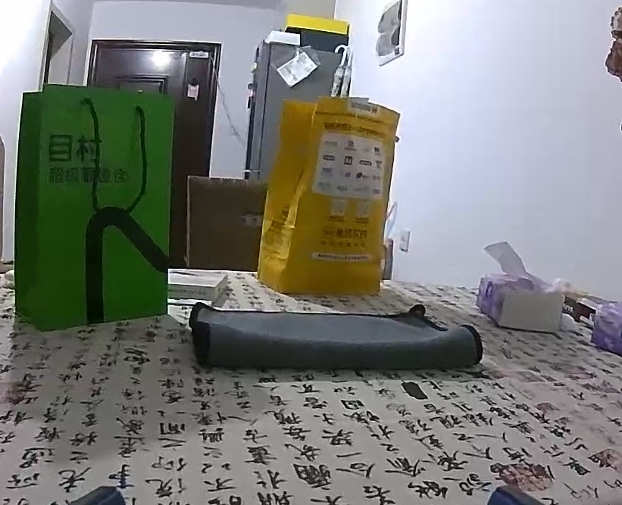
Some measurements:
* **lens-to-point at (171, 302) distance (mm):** 726
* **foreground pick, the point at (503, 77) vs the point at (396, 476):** point at (396, 476)
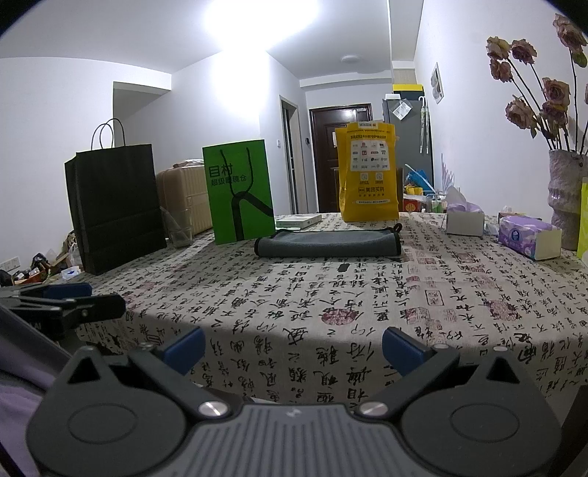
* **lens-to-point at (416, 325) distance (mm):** 268
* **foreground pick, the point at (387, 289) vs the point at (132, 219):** point at (387, 289)
